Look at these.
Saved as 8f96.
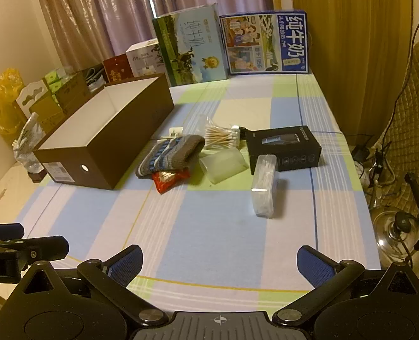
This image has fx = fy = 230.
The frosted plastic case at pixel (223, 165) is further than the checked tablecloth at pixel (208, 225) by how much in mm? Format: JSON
{"estimate_mm": 73}
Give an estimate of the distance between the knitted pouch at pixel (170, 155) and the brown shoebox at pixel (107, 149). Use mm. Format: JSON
{"estimate_mm": 140}
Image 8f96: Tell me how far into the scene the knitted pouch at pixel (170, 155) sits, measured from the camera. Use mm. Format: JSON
{"estimate_mm": 420}
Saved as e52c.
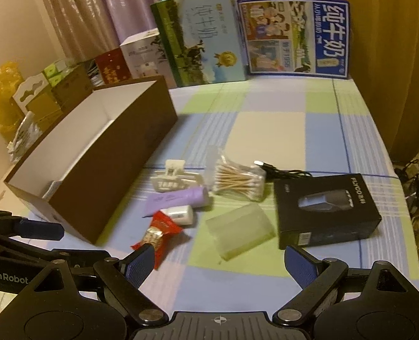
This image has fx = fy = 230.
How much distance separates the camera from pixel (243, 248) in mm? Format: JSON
{"estimate_mm": 287}
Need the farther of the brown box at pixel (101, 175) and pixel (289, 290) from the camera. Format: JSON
{"estimate": "brown box at pixel (101, 175)"}
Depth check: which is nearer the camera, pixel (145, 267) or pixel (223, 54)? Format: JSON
{"estimate": "pixel (145, 267)"}
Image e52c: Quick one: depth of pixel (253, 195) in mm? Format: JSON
{"estimate_mm": 329}
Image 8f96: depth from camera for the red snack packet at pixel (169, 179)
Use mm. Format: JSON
{"estimate_mm": 426}
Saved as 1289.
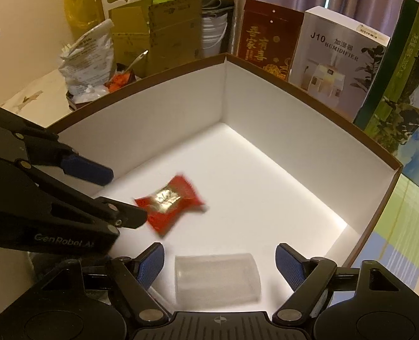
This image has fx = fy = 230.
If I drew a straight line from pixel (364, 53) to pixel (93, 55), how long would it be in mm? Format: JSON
{"estimate_mm": 960}
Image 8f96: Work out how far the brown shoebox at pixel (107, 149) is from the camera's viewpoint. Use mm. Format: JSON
{"estimate_mm": 445}
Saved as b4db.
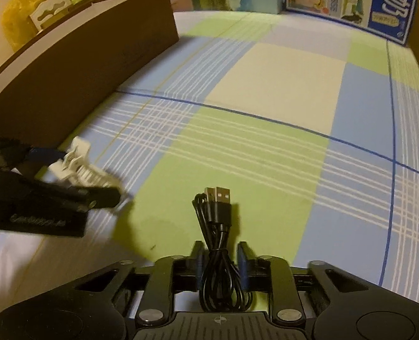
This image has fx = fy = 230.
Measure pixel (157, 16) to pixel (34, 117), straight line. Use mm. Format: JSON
{"estimate_mm": 238}
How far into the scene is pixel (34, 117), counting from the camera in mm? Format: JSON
{"estimate_mm": 225}
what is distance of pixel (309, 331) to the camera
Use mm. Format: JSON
{"estimate_mm": 47}
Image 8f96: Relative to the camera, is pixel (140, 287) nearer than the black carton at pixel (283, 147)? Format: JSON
{"estimate": true}
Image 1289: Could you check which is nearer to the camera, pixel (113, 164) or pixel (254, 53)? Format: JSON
{"estimate": "pixel (113, 164)"}
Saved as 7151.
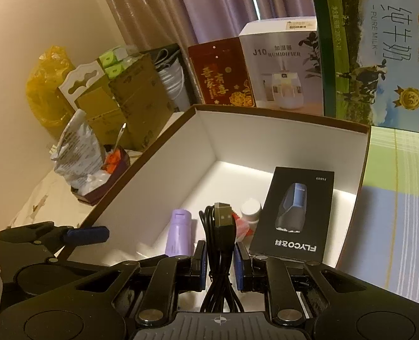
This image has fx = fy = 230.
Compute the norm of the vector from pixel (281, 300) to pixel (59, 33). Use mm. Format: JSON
{"estimate_mm": 1789}
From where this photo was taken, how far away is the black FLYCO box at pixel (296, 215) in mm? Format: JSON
{"estimate_mm": 240}
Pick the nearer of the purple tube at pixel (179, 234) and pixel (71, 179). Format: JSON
{"estimate": "purple tube at pixel (179, 234)"}
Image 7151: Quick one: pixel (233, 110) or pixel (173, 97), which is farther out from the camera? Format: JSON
{"estimate": "pixel (173, 97)"}
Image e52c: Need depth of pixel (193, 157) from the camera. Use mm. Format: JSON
{"estimate_mm": 434}
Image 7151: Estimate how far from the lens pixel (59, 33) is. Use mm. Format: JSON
{"estimate_mm": 1143}
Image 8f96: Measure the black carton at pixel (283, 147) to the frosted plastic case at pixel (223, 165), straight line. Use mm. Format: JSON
{"estimate_mm": 112}
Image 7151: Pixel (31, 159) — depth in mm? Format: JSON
{"estimate_mm": 1193}
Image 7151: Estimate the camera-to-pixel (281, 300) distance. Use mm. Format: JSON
{"estimate_mm": 60}
